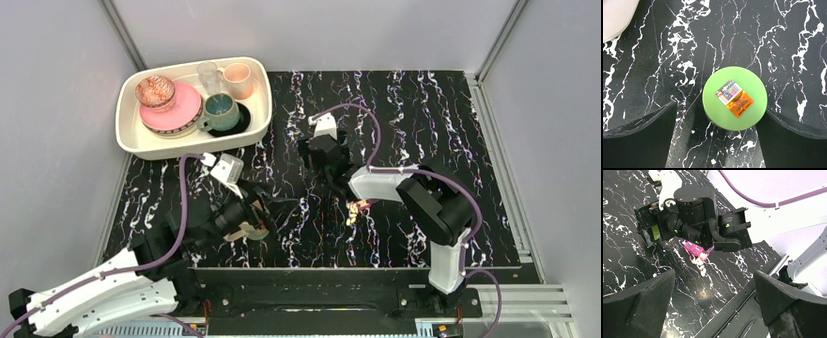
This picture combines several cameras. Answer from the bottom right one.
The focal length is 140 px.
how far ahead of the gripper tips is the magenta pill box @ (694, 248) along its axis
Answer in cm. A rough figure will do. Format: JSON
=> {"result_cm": 24}
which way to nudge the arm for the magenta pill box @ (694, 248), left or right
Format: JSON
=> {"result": "left"}
